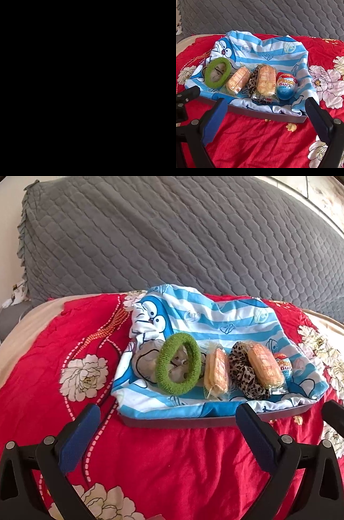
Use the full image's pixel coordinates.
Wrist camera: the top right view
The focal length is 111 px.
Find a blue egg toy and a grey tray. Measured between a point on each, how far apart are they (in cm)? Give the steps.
Blue egg toy: at (286, 86), depth ≈ 22.9 cm
Grey tray: at (250, 113), depth ≈ 21.3 cm
Gap across the image ≈ 9.4 cm
Depth gap = 22.9 - 21.3 = 1.6 cm
Straight-line distance = √(gap across the image² + depth gap²) = √(9.4² + 1.6²) = 9.5 cm
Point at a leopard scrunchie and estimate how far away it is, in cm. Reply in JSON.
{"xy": [254, 85], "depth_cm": 24.2}
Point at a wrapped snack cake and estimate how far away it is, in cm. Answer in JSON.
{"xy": [238, 80], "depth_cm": 26.2}
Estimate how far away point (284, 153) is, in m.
0.156
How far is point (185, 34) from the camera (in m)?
0.658
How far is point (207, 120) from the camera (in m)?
0.071
